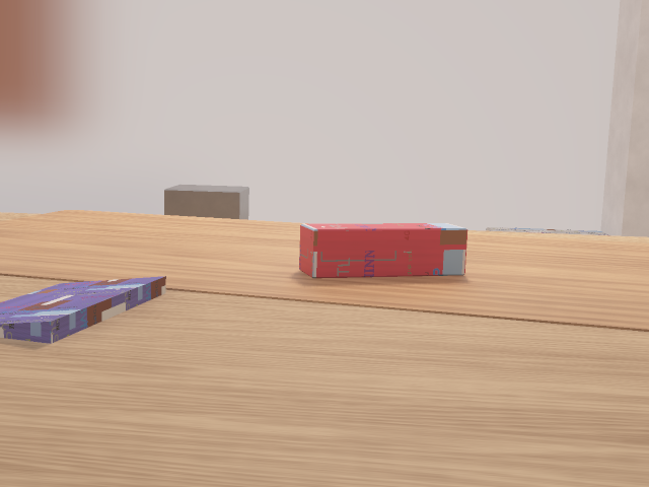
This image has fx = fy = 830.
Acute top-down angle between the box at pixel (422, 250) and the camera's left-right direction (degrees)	18°
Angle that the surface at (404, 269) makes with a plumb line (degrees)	0°
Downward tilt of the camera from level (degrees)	8°
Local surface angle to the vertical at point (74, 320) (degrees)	0°
